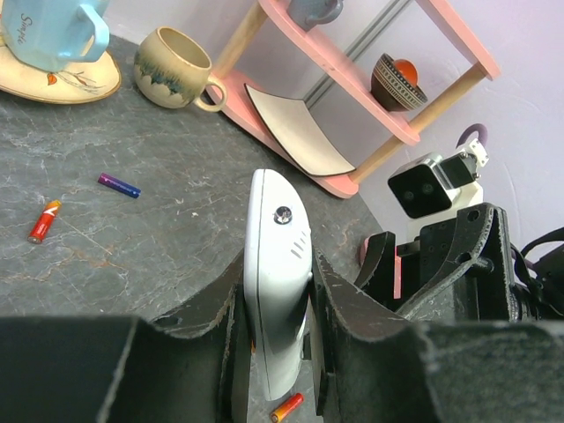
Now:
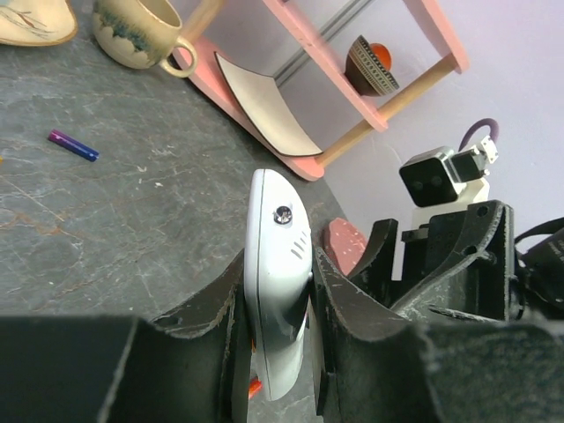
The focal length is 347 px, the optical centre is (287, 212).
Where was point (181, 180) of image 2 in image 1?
[215, 208]
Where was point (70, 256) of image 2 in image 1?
[117, 286]
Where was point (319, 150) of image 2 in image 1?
[352, 167]
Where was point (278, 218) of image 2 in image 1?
moved
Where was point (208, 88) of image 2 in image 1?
[240, 118]
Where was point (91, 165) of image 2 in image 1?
[134, 201]
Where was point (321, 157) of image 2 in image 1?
[354, 173]
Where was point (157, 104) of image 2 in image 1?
[192, 139]
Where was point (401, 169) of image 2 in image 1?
moved
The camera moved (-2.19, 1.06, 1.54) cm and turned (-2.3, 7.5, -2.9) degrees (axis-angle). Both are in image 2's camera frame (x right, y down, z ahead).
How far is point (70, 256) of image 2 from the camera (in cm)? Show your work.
In image 1: (117, 286)
Lens distortion: small
Without the rotation = (117, 286) rotated by (2.3, -7.5, 2.9) degrees = (55, 266)
Disparity in x = 55 − 70 = -15 px
Pixels from centre = 55 − 287 = -232 px
Depth = (focal length × move right − pixels from centre × move ahead) ÷ disparity = (347 × (-2.19) − (-232) × 1.54) ÷ (-15) = (-759.93 − (-357.28)) ÷ (-15) = -402.65 ÷ (-15) = 26.8 cm
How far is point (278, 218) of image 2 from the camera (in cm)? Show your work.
In image 1: it moved, so can't triangulate
Depth ≈ 9.9 cm
